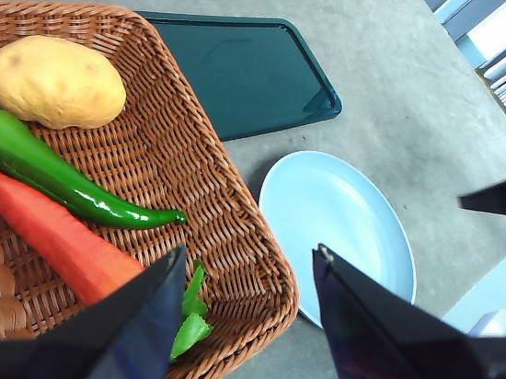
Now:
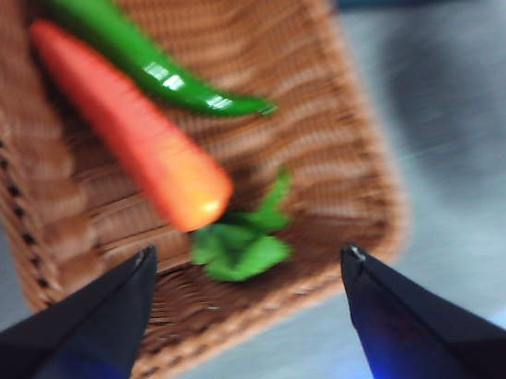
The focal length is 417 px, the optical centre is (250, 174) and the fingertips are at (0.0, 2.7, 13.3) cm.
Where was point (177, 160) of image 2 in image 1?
[112, 265]
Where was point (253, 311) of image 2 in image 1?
out of view
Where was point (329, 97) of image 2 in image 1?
[230, 201]
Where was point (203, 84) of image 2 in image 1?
[128, 203]
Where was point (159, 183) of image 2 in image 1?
[97, 286]
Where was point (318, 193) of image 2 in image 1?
[229, 280]
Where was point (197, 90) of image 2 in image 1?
[123, 208]
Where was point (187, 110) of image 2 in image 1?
[116, 225]
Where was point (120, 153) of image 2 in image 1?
[61, 266]
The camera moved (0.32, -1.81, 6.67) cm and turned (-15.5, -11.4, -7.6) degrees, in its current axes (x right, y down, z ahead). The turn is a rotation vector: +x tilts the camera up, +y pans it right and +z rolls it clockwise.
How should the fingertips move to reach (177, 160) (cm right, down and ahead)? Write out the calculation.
Same point in image 1: (112, 265)
Lens distortion: small
With the camera's turn undone = (112, 265) rotated by (15.5, 11.4, 7.6) degrees = (198, 137)
Shift in y = 137 - 160 = -23 px
Pixels from centre = 137 - 174 = -37 px
Depth = (focal length * move down - pixels from centre * move ahead) / shift = (417 * (-1.81) - (-37) * 6.67) / (-23) = (-754.77 - (-246.79)) / (-23) = -507.98 / (-23) = 22.1 cm
Right of the camera = (x - centre x) * depth / focal length = (177 - 250) * 22.1 / 417 = -3.9 cm
Down from the camera = (y - centre y) * depth / focal length = (160 - 174) * 22.1 / 417 = -0.7 cm
From the fingertips = (right, down, depth) - fingertips = (-3.9, -0.7, 22.1) - (0.0, 2.7, 13.3) = (-3.9, -3.4, 8.8) cm
Would closing now pinch that exact spot? no
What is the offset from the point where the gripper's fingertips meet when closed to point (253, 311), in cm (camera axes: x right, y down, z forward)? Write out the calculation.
Same point in image 1: out of view, so can't triangulate
Depth ~ 19.7 cm
Right of the camera = (x - centre x) * depth / focal length = (253 - 250) * 19.7 / 417 = 0.1 cm
Down from the camera = (y - centre y) * depth / focal length = (311 - 174) * 19.7 / 417 = 6.5 cm
From the fingertips = (right, down, depth) - fingertips = (0.1, 6.5, 19.7) - (0.0, 2.7, 13.3) = (0.1, 3.8, 6.4) cm
Would closing now pinch that exact spot? no
